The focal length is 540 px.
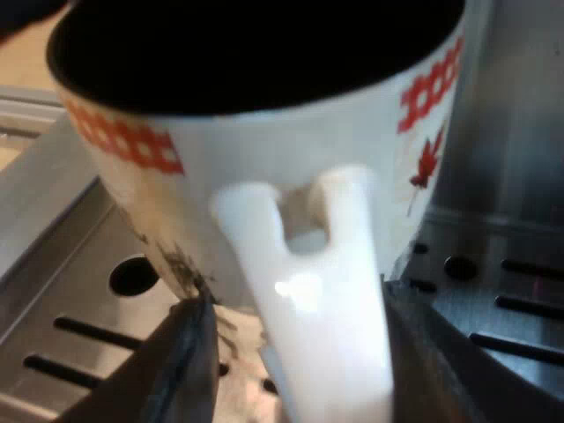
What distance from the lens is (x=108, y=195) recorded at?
0.812 ft

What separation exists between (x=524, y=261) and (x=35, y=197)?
21.0cm

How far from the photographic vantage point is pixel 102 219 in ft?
0.76

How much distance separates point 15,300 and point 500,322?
0.569ft

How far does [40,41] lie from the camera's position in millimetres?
506

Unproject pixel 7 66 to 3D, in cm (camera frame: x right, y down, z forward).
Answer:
(-24.7, -13.5, 47.5)

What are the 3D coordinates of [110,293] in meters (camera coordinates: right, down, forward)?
(-0.066, 0.027, 0.199)

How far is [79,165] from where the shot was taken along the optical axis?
267 mm

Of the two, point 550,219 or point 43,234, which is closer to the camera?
point 550,219

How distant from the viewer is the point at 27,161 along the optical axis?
271 millimetres

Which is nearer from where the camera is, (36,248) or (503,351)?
(503,351)

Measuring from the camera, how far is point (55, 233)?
9.16 inches

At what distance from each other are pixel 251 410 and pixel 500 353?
78 mm

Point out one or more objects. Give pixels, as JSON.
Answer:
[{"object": "white mug handle", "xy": [308, 291]}]

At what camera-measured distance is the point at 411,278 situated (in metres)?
0.19

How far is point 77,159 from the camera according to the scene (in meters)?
0.27

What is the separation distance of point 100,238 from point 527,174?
0.544 feet

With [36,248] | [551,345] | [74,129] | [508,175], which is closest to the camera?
[551,345]
